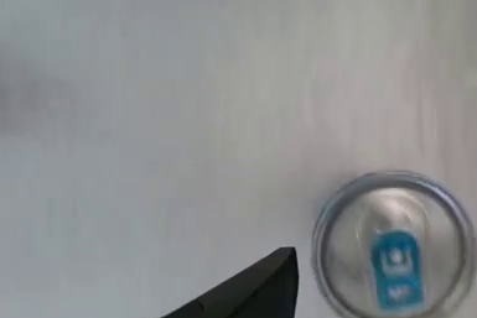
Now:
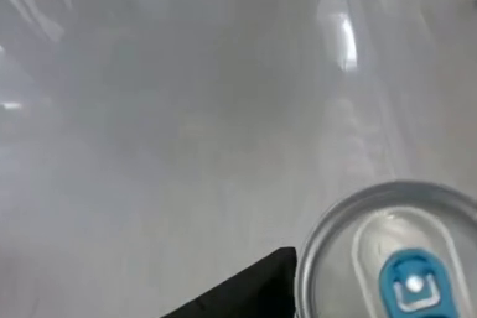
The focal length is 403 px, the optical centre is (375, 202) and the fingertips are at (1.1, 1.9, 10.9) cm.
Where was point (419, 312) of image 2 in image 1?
[396, 276]
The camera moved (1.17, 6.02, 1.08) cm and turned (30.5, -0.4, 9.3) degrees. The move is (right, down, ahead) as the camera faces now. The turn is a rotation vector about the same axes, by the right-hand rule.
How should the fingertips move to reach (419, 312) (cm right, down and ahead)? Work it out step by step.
Same point in image 1: (396, 276)
Lens distortion: small
With the camera's turn undone = (396, 276) rotated by (-30.5, 0.4, -9.3) degrees = (442, 543)
Disparity in y = 543 - 312 = 231 px
Pixels from centre = 543 - 202 = 341 px
Depth = (focal length * move down - pixels from centre * move ahead) / disparity = (403 * 6.02 - 341 * 1.08) / 231 = (2426.06 - 368.28) / 231 = 2057.78 / 231 = 8.9 cm
Right of the camera = (x - centre x) * depth / focal length = (419 - 375) * 8.9 / 403 = 1.0 cm
Down from the camera = (y - centre y) * depth / focal length = (312 - 202) * 8.9 / 403 = 2.4 cm
Offset = (right, down, depth) - fingertips = (1.0, 2.4, 8.9) - (1.1, 1.9, 10.9) = (-0.1, 0.5, -2.0) cm
Between the fingers? yes
